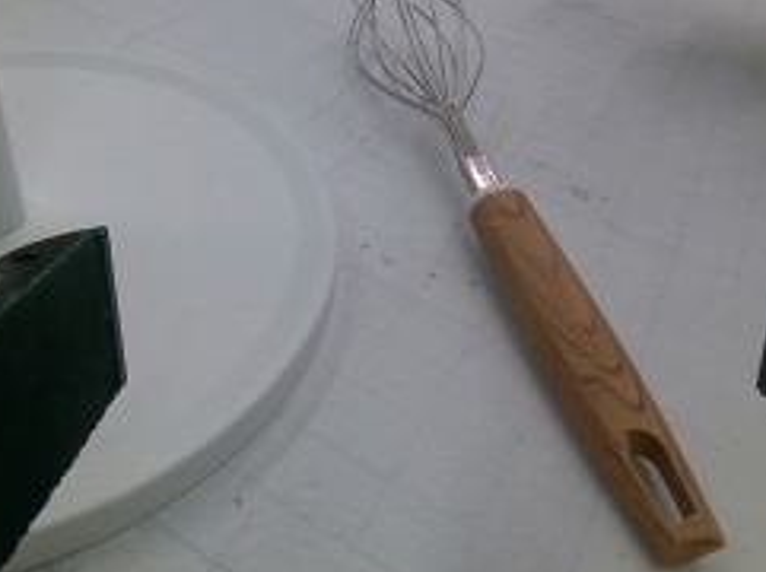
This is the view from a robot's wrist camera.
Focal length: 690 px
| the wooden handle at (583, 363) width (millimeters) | 22 |
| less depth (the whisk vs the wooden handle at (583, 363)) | wooden handle |
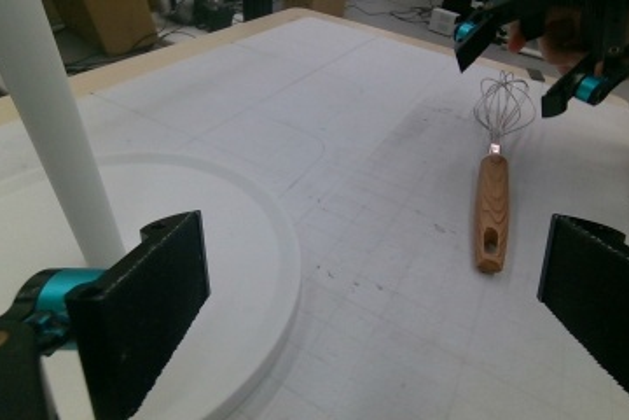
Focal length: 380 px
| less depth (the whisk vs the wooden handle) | wooden handle |
